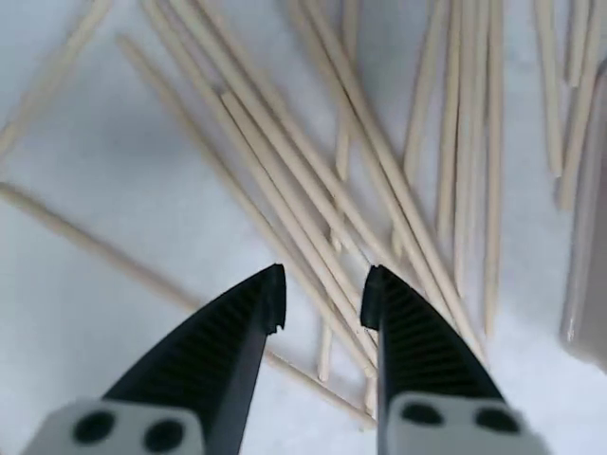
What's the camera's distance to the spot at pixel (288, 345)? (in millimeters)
198

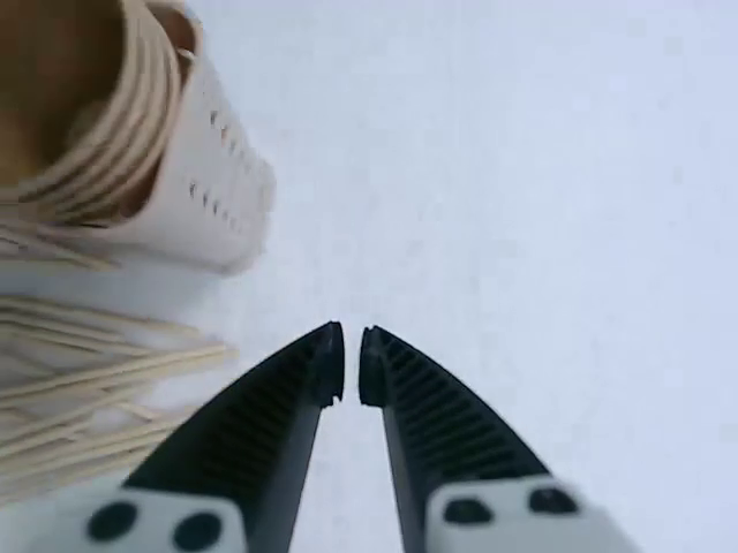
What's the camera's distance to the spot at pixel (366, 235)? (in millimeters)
313

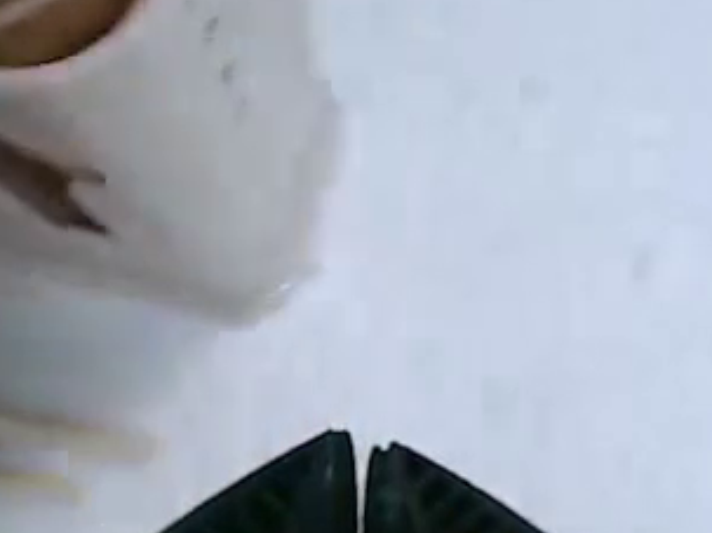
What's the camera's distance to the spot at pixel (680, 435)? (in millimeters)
272

